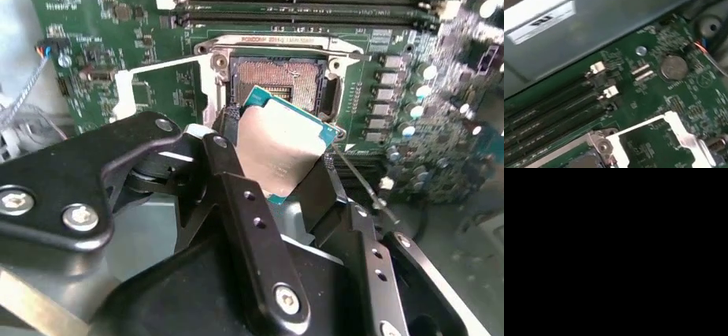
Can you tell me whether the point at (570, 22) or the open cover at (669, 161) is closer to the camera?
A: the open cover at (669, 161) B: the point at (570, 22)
B
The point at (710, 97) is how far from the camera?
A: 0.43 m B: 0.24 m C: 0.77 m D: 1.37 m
B
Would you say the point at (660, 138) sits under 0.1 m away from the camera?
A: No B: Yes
A
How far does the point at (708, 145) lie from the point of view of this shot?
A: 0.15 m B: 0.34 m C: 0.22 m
C
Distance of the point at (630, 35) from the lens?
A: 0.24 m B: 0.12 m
A
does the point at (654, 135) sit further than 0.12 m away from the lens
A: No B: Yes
B
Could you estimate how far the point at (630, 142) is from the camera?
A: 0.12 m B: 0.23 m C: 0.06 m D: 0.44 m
B
